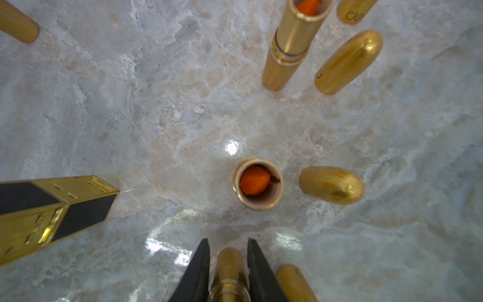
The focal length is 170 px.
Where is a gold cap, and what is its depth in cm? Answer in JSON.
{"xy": [356, 54], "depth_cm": 8.7}
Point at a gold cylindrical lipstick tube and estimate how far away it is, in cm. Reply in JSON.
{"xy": [295, 33], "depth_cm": 7.0}
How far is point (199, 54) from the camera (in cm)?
12.4
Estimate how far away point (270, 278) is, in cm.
6.6
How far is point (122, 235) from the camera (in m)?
0.115
